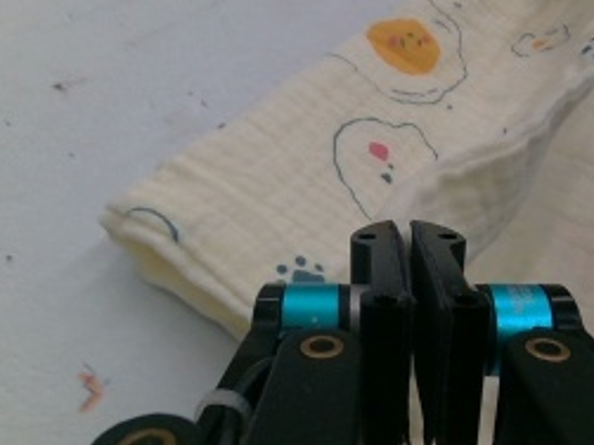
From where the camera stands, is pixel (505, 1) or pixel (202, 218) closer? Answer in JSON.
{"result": "pixel (202, 218)"}
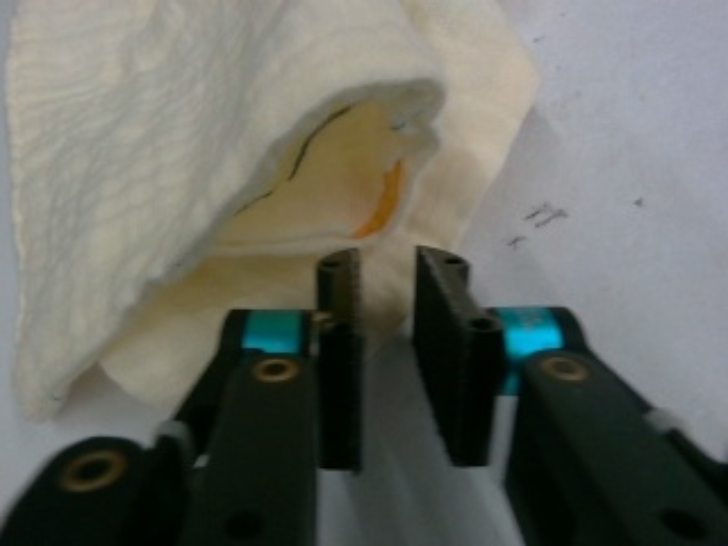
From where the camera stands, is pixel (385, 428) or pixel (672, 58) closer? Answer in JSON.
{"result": "pixel (385, 428)"}
